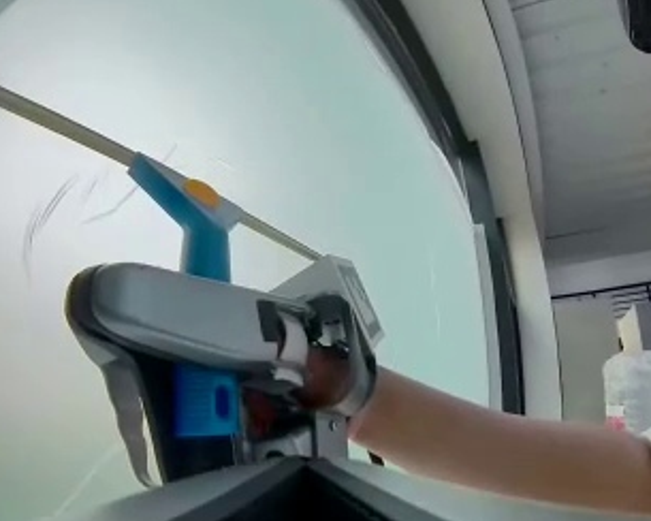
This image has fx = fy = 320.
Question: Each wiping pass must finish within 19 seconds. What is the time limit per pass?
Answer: 19 seconds

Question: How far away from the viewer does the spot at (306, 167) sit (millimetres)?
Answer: 383mm

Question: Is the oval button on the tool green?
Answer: No, the oval button is orange.

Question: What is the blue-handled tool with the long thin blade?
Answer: Squeegee

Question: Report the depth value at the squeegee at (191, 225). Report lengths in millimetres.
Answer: 146mm

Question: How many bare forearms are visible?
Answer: There is one bare forearm visible.

